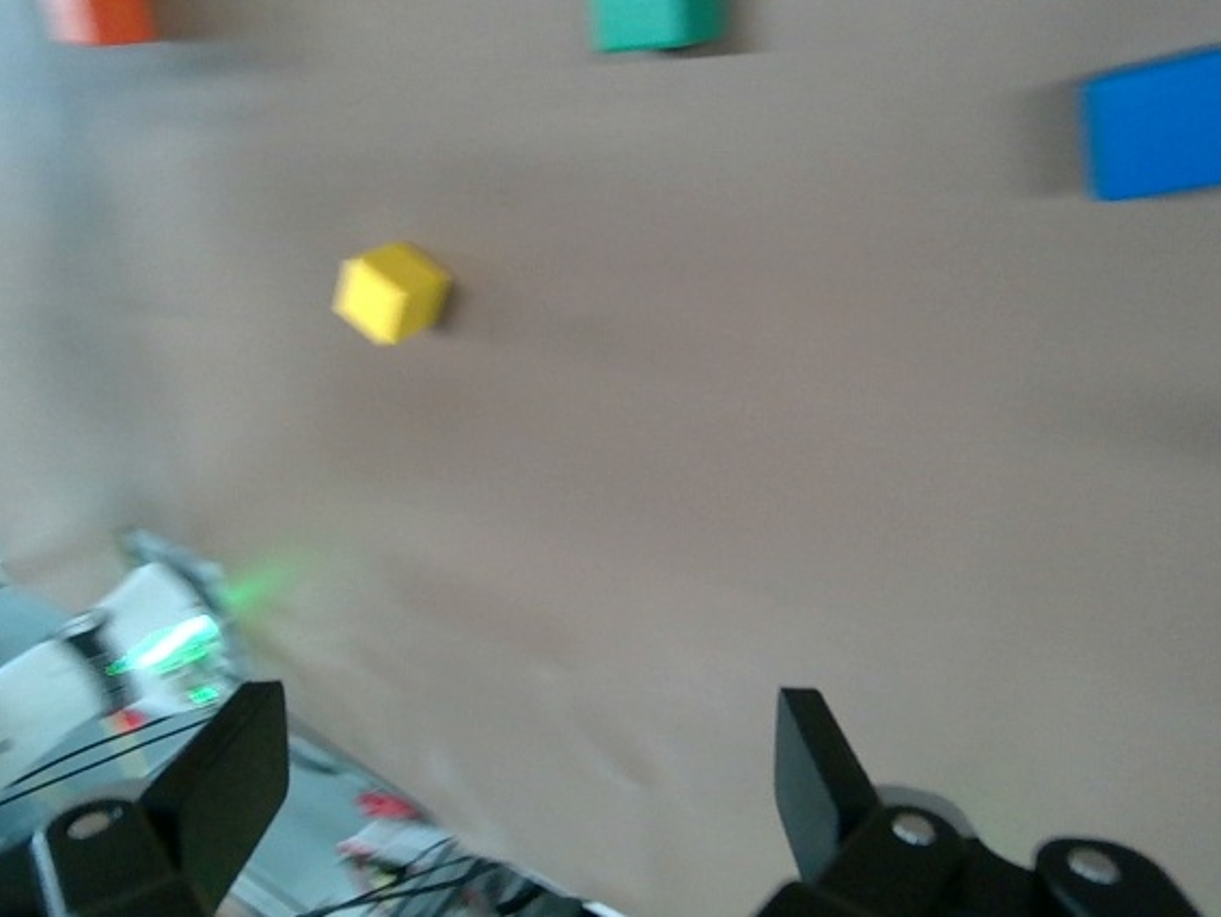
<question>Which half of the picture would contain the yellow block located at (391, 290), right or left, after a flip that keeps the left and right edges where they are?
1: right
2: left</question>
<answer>2: left</answer>
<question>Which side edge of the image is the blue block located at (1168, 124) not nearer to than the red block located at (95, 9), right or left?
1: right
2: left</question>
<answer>2: left</answer>
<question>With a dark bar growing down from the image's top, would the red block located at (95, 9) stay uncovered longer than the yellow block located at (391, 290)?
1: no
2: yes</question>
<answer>1: no</answer>
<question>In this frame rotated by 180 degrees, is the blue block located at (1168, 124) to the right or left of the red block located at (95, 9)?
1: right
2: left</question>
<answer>2: left</answer>
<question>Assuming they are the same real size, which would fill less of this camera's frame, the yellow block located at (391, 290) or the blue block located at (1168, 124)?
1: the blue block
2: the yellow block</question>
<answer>2: the yellow block</answer>
